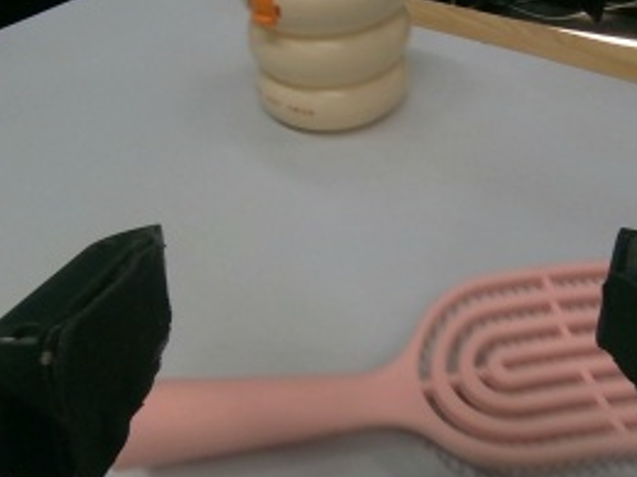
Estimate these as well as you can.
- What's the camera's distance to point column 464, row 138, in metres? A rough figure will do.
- approximately 0.33 m
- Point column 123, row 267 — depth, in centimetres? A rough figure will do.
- approximately 8 cm
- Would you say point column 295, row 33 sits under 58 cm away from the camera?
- yes
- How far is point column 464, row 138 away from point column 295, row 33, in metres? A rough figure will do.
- approximately 0.12 m
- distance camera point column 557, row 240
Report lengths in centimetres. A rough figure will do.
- approximately 26 cm
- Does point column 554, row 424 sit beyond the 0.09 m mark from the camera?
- yes
